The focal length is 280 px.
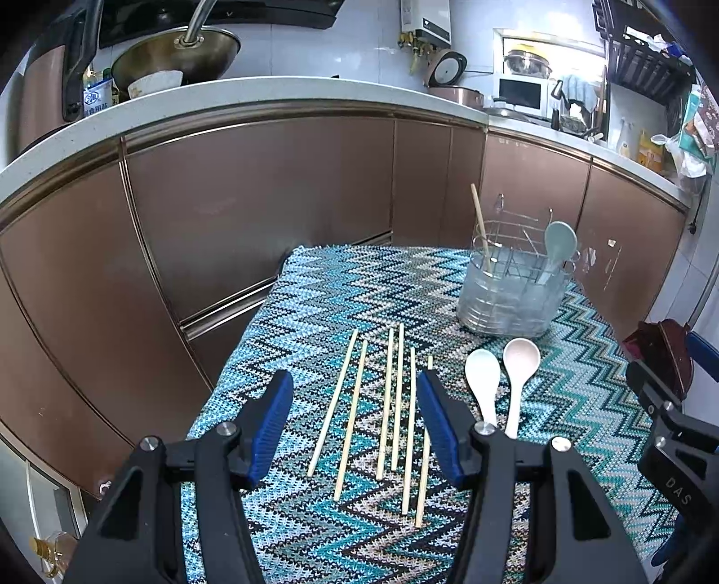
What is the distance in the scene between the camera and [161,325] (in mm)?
389

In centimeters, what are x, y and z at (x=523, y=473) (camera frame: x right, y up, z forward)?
(5.3, -5.4, 6.3)

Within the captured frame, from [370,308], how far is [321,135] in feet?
1.11

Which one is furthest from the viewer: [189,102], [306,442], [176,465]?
[189,102]

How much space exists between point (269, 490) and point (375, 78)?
153.1cm

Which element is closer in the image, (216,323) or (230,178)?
(230,178)

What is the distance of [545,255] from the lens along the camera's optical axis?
0.28 metres

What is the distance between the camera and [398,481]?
0.20 m

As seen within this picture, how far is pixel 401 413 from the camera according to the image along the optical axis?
0.838 ft

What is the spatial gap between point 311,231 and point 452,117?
60.3cm

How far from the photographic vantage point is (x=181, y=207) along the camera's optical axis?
339 mm

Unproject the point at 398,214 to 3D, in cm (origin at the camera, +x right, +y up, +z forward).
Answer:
(11.7, 24.1, 72.4)

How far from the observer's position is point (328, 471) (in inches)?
8.23

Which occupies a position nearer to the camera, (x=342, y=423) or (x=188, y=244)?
(x=342, y=423)

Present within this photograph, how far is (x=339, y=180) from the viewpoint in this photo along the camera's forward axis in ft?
1.75

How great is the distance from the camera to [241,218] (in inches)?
16.70

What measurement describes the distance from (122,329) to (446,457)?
485mm
